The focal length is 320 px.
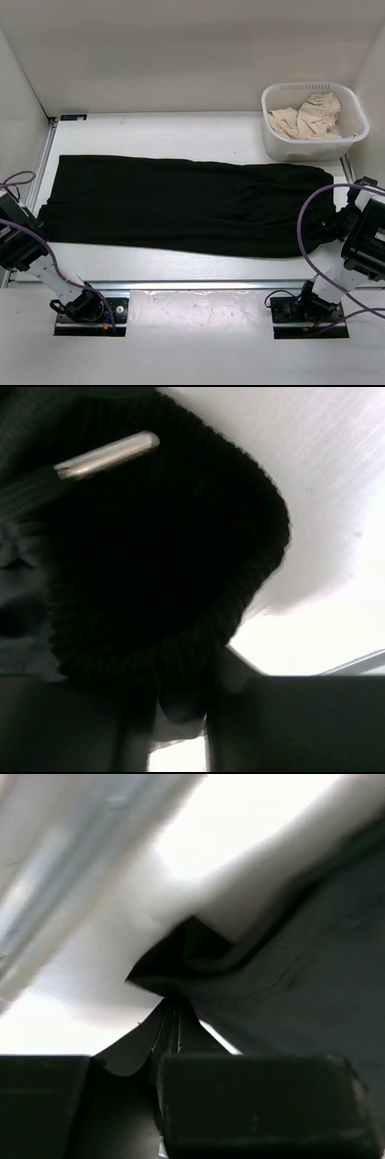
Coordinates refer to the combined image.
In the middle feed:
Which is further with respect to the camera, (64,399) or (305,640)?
(305,640)

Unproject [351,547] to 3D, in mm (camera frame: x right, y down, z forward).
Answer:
(54, -11, 106)

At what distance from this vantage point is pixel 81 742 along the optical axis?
45mm

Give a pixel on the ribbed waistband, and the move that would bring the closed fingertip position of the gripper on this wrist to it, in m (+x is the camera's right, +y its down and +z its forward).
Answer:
[178,547], offset (0.001, -0.028, -0.056)

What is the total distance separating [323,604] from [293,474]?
0.228 feet

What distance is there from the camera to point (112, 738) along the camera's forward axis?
5.6cm

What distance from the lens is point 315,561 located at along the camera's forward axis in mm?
112

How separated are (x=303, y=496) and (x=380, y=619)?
87 millimetres

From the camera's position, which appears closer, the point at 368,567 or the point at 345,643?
the point at 368,567

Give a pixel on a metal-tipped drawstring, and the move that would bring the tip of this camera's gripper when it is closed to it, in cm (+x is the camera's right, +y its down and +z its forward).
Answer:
(110,454), offset (-1.5, -5.0, -7.2)

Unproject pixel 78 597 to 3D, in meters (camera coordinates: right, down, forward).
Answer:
(-0.032, 0.005, 0.087)

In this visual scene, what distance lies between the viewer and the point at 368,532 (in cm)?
10.0

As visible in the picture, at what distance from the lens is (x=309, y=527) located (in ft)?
0.33

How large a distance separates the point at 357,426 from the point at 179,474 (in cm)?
4.4

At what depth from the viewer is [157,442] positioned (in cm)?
7.8

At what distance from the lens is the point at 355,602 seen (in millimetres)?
132

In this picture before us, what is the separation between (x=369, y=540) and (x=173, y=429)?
72 mm

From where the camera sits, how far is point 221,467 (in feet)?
0.27

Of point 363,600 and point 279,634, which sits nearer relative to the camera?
point 363,600
